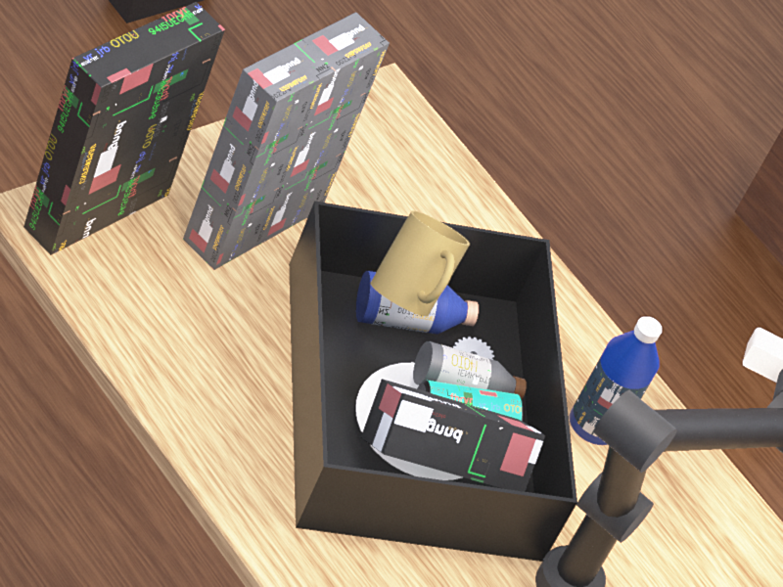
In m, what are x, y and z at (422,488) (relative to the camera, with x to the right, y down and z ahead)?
(0.035, 0.220, 3.084)

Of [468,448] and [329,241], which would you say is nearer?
[468,448]

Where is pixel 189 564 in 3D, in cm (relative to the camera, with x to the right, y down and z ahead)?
(-30.6, 41.2, 415.6)

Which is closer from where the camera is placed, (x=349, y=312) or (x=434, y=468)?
(x=434, y=468)

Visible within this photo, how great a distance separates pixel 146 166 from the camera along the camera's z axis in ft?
10.833

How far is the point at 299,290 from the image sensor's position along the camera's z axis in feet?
10.861

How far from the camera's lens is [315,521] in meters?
3.124

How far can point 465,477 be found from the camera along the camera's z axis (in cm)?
324.8

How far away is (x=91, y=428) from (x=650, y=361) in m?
1.288

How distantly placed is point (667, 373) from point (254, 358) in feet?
5.129

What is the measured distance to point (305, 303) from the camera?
3261 mm

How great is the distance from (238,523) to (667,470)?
566 mm

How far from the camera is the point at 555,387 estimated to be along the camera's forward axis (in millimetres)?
3246

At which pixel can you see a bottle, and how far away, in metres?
(617,377), 3.256 metres

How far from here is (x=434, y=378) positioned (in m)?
3.242

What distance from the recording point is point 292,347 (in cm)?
329.8

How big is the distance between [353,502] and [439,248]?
333 mm

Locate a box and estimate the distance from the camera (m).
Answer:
(122, 126), 3.181 m
